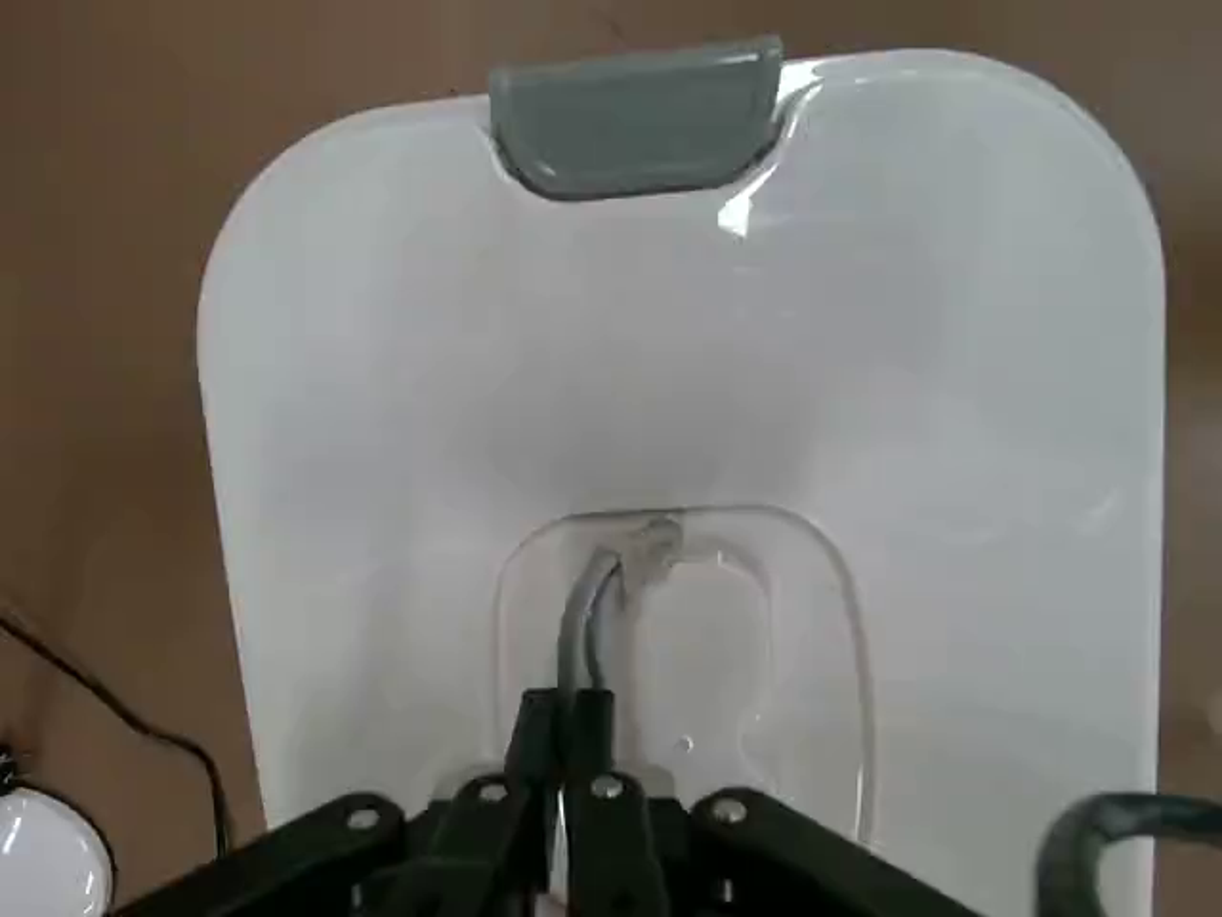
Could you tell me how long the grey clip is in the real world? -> roughly 2.3 inches
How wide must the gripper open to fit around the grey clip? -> roughly 1.1 inches
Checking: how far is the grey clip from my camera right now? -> roughly 6.0 inches
